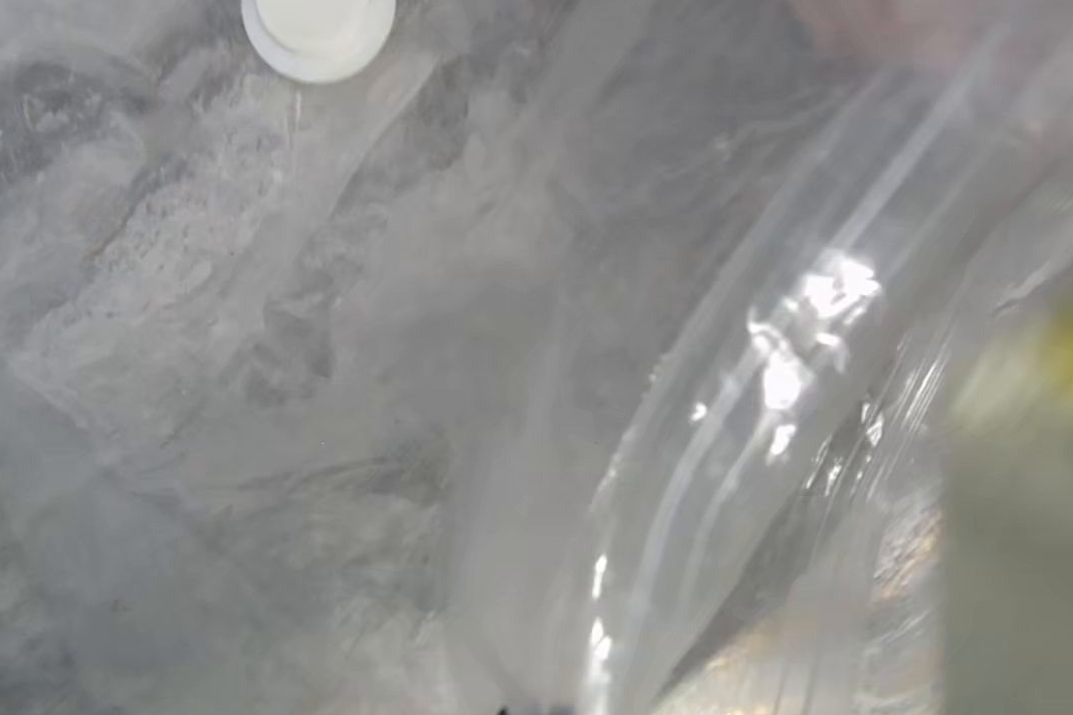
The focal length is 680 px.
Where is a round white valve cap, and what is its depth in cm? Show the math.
Position in the image: (314, 8)
Endpoints: (241, 1), (395, 1)
Apparent size = 395 - 241 = 154 px
True size ≈ 5.6 cm
Depth = focal length * true size / apparent size = 680 * 5.6 / 154 = 24.7 cm
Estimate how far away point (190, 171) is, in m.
0.238
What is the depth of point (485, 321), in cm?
23.4
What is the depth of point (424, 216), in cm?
23.8
